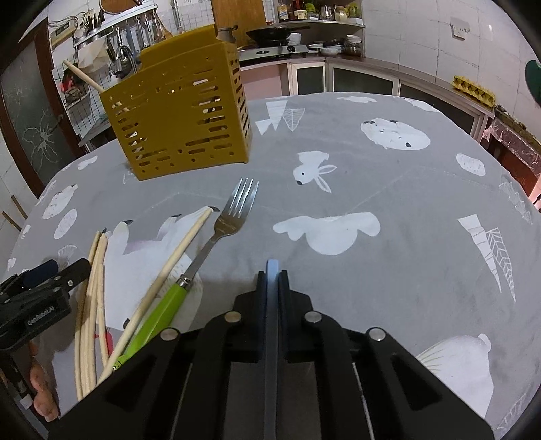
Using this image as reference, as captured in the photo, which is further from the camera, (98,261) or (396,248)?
(98,261)

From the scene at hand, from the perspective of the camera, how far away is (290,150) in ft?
0.725

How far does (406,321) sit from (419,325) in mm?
10

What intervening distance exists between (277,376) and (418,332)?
8.6 cm

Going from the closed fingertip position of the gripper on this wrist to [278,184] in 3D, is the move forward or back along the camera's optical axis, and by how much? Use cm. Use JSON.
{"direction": "forward", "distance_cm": 5.6}

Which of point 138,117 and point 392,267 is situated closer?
point 392,267

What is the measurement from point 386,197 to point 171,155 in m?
0.224

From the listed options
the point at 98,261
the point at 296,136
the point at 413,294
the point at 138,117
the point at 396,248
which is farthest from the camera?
the point at 296,136

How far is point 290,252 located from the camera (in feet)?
0.455

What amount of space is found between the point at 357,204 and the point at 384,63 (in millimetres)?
1540

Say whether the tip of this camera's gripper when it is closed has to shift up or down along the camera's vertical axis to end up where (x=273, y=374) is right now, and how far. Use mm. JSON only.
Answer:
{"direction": "down", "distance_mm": 45}

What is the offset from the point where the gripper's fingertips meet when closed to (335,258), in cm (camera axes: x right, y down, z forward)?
(4.1, -1.3, 0.2)

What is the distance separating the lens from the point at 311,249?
0.453 ft

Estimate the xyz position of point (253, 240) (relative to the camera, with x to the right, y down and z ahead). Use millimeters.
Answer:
(-13, 13, 149)

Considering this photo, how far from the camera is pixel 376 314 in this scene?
0.335 ft

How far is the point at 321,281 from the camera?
0.122 metres

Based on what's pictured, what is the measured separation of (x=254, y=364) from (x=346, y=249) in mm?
93

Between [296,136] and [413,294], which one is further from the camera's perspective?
[296,136]

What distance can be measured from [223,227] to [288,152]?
0.114 meters

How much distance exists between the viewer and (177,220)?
171mm

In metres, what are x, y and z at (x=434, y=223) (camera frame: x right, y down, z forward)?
(0.137, 0.001, 0.136)

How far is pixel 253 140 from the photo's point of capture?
24.8 cm

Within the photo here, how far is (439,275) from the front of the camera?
0.108 m

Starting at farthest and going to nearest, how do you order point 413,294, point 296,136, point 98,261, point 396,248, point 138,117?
point 296,136
point 138,117
point 98,261
point 396,248
point 413,294

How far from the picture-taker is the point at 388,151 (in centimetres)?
20.6

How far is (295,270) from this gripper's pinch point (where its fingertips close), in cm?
1.5

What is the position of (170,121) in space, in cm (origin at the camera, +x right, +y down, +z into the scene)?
(-10.4, -10.4, 17.8)
